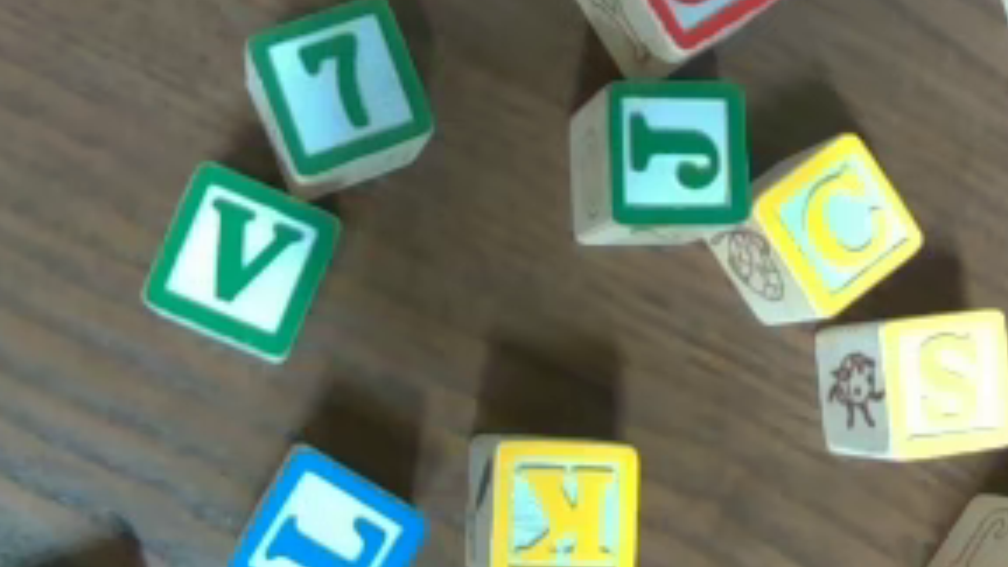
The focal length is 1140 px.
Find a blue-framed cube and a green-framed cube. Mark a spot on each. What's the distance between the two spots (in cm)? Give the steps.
Blue-framed cube: pixel (330, 540), depth ≈ 22.2 cm
Green-framed cube: pixel (341, 99), depth ≈ 22.3 cm
Difference in the image plane ≈ 8.6 cm
Depth difference = 22.3 - 22.2 = 0.1 cm
Straight-line distance = √(difference in the image plane² + depth difference²) = √(8.6² + 0.1²) = 8.6 cm
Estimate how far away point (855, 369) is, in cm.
25.3
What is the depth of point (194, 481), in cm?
24.7
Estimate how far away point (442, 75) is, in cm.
25.7
